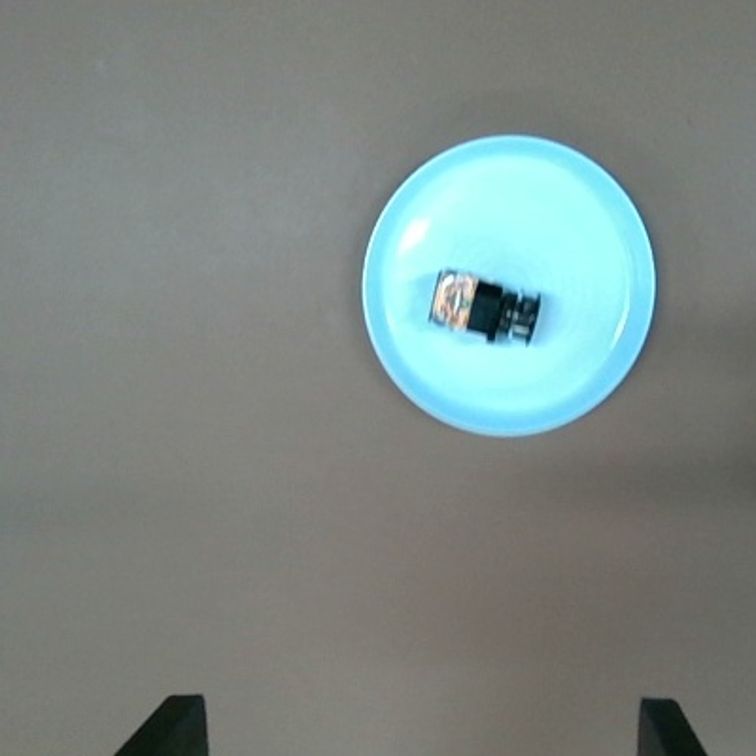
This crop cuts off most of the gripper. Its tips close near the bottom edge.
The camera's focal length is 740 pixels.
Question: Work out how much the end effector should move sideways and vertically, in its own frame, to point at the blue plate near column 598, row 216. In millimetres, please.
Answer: Aligning the claw with the blue plate near column 598, row 216 in the tool frame takes 92 millimetres right and 191 millimetres up.

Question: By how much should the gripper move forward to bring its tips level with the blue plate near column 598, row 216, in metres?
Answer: Looks like 0.318 metres.

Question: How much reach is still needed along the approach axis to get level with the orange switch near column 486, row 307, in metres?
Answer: Something like 0.303 metres.

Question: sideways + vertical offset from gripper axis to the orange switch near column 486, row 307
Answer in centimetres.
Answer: In the gripper's own frame, pointing the fingers straight at the orange switch near column 486, row 307 calls for a shift of 2.1 centimetres right and 13.2 centimetres up.

